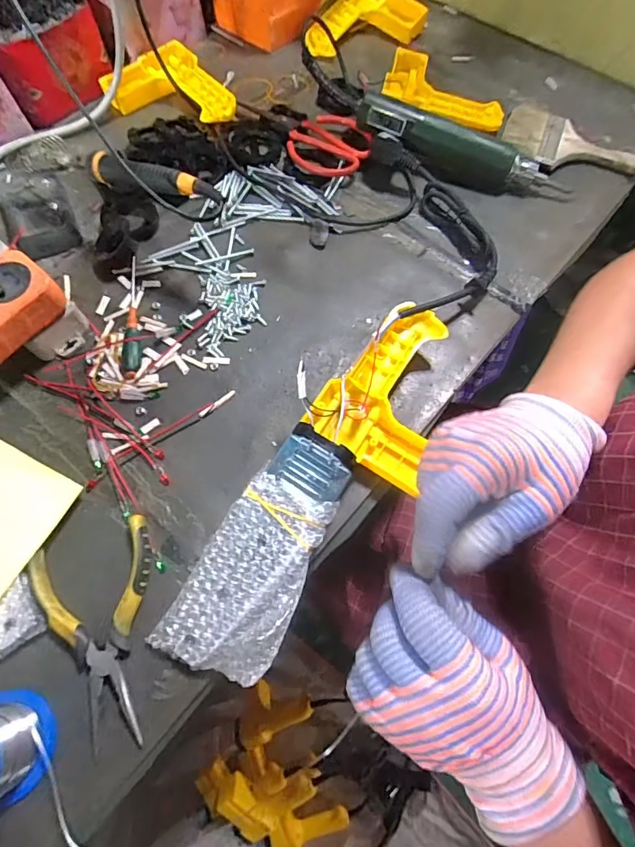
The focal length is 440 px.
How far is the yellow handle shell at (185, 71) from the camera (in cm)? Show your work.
Edges: (99, 83), (235, 96)
Actual size ~ 16.6 cm
Apparent size = sqrt((235 - 99)**2 + (96 - 83)**2) = 137 px
Depth = focal length * actual size / apparent size = 440 * 16.6 / 137 = 53.3 cm
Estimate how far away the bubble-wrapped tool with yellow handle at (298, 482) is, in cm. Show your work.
Edges: (448, 329), (188, 667)
Actual size ~ 34.1 cm
Apparent size = sqrt((448 - 188)**2 + (667 - 329)**2) = 426 px
Depth = focal length * actual size / apparent size = 440 * 34.1 / 426 = 35.2 cm
